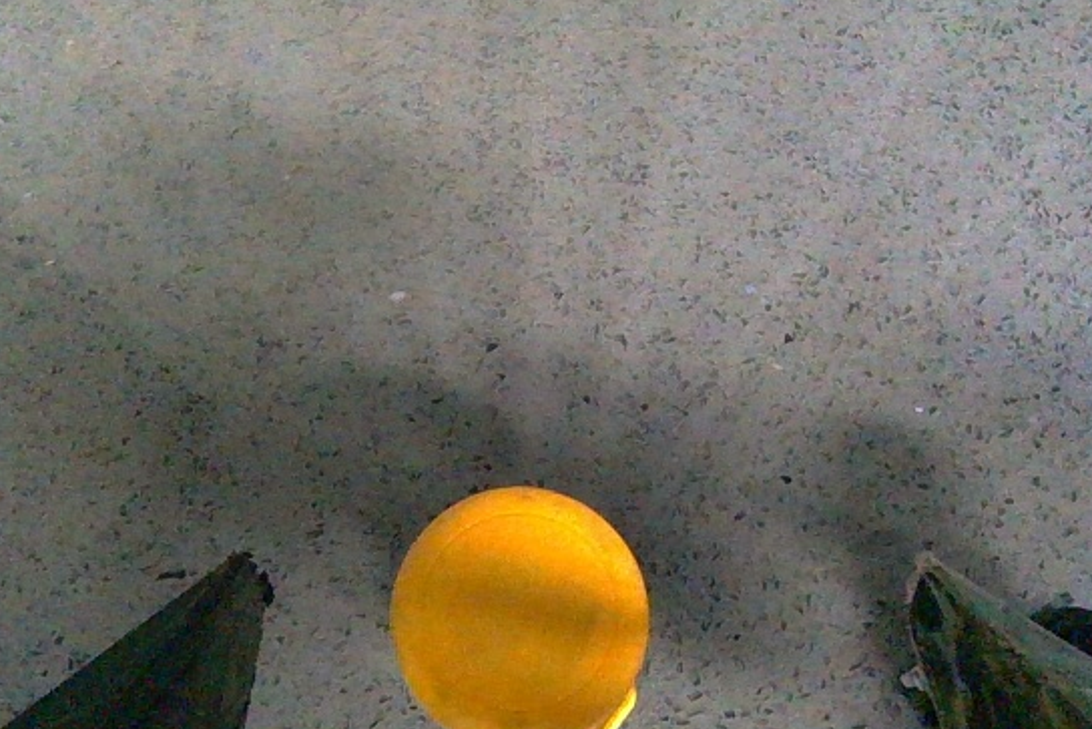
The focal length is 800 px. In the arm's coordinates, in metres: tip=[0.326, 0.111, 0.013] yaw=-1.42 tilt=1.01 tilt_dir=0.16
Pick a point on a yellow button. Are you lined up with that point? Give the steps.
Yellow button: pixel (518, 617)
Where the gripper would land if lowered straight down: (571, 604)
Offset right in the image ≈ -0.006 m
Offset up in the image ≈ -0.002 m
Image right, in the arm's axes = (cos(yaw), sin(yaw)) = (cos(-1.42), sin(-1.42)) = (0.150, -0.989)
Image up, in the arm's axes = (-sin(yaw), cos(yaw)) = (0.989, 0.150)
Move = offset right · image right + offset up · image up = -0.006 · (0.150, -0.989) + (-0.002) · (0.989, 0.150) = (-0.003, 0.006) m
New position = tip + move = (0.326, 0.111) + (-0.003, 0.006) = (0.323, 0.117) m
Length of the move = √((-0.003)² + 0.006²) = 0.007 m
Lined up (within 0.02 m)? 0.007 < 0.02, so yes
